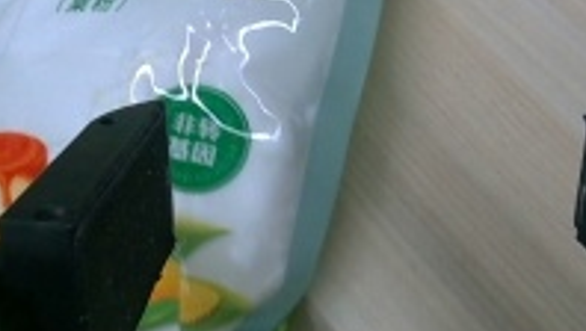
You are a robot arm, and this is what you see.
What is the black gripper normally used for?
Grasping and picking up objects.

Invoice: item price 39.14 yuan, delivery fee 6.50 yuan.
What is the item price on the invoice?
39.14 yuan.

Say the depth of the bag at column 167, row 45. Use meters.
0.154

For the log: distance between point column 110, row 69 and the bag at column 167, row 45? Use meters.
0.016

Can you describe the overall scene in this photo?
A shiny, mostly white bag with a green edge, a round green label and Chinese text lies on a pale wood-grain surface. Black gripper parts show at the left and right edges of the view. Light reflects off the creased plastic of the bag.

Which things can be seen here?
A printed plastic bag, a wood-grain surface and black gripper parts are in view.

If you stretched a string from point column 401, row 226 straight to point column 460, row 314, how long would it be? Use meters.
0.026

